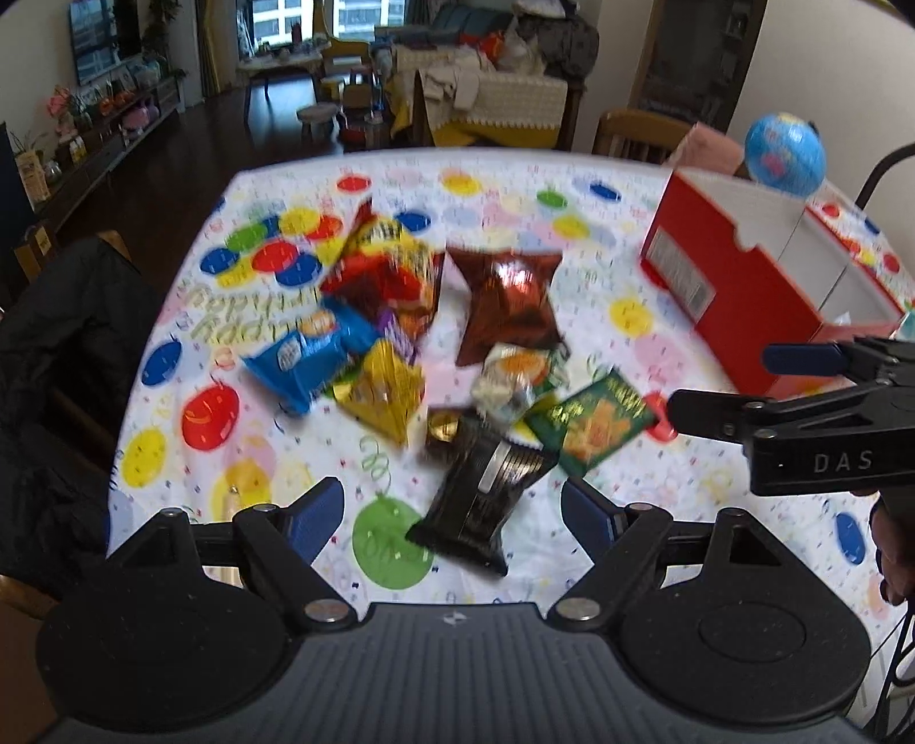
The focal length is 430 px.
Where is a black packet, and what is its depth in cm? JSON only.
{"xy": [486, 487], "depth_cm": 20.4}
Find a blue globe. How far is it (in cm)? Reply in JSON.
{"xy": [787, 152], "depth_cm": 38.6}
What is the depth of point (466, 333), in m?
0.297
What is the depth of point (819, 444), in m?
0.088
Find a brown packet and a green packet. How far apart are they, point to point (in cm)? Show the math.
Brown packet: at (509, 304), depth ≈ 27.9 cm
Green packet: at (595, 424), depth ≈ 26.2 cm
Gap in the image plane ≈ 9.5 cm
Depth gap = 27.9 - 26.2 = 1.7 cm
Total distance = √(gap in the image plane² + depth gap²) = √(9.5² + 1.7²) = 9.7 cm
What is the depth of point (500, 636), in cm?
5.4
